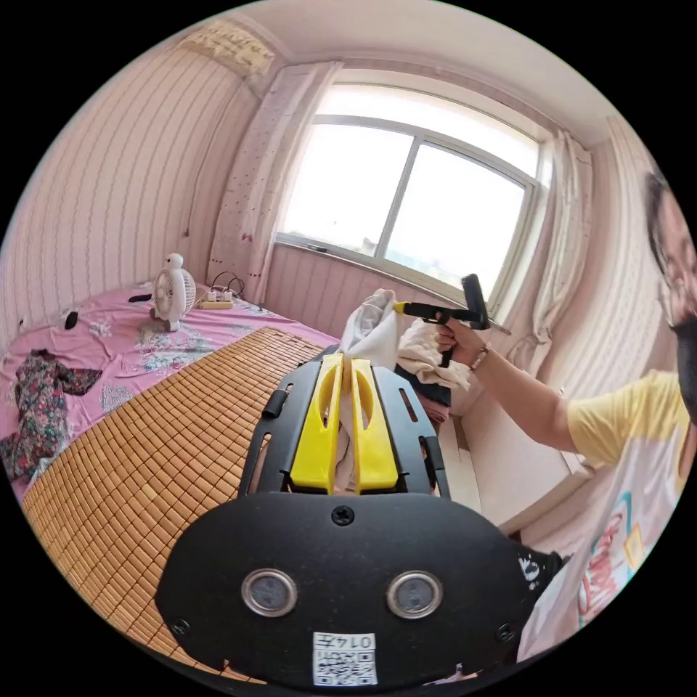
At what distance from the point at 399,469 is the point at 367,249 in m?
1.610

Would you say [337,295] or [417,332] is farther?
[337,295]

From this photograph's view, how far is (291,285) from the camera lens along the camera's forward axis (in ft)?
5.161

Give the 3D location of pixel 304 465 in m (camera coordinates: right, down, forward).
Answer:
(-0.016, 0.038, 0.064)

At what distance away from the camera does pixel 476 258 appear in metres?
1.243

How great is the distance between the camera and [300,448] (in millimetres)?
69

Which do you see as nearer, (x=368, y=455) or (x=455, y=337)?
(x=368, y=455)

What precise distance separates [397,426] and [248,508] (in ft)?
0.200

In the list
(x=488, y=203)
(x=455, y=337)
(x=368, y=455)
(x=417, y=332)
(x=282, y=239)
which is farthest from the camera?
(x=282, y=239)

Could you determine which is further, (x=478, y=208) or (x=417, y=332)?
(x=478, y=208)

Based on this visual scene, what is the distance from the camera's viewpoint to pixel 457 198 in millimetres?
1107

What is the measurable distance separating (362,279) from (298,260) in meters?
0.539

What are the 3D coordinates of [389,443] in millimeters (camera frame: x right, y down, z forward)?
(14, 34, 72)

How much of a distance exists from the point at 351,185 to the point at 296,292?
971mm

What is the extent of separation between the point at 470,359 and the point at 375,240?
1346 mm

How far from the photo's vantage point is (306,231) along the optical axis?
1.473 metres

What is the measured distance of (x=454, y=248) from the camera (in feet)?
4.152

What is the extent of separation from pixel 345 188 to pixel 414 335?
4.604 ft

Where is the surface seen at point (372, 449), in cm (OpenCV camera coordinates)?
(0.8, 3.5, 7.0)

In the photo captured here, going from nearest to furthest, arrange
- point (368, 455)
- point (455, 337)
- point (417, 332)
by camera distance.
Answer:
point (368, 455)
point (455, 337)
point (417, 332)

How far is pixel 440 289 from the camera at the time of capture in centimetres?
136.7

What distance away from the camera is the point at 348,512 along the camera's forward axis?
1.85 inches

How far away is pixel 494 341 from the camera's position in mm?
1249
